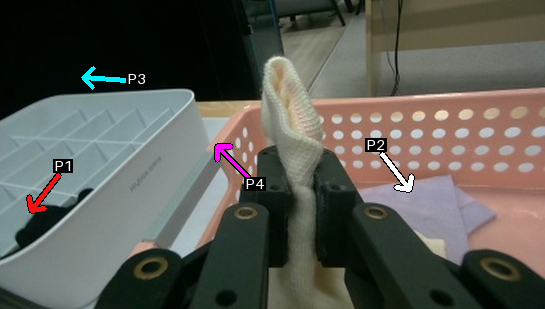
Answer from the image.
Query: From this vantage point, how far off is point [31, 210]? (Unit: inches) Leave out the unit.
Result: 11
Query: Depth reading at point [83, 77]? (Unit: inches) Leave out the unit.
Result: 41
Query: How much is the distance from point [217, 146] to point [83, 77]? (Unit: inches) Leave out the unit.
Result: 43
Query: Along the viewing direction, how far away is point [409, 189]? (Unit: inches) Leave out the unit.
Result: 9
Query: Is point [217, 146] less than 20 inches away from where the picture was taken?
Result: yep
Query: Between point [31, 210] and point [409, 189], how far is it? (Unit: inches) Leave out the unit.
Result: 14
